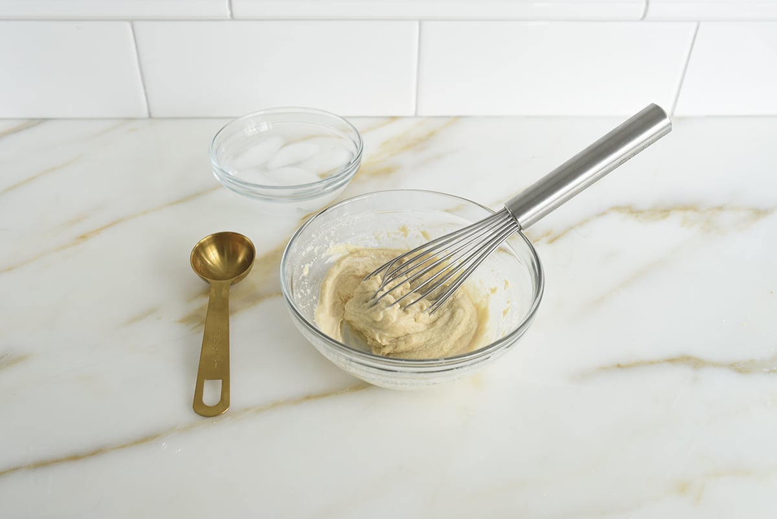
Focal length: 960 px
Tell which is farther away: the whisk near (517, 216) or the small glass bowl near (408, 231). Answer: The small glass bowl.
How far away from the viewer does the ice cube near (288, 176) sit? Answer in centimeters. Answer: 67.9 centimeters.
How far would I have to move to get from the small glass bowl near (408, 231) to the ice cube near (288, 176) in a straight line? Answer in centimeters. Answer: 11.9 centimeters.
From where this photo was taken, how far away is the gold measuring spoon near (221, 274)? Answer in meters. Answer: 0.580 meters.
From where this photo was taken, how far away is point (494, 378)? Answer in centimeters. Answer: 52.9 centimeters.
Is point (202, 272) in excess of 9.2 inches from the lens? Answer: Yep.
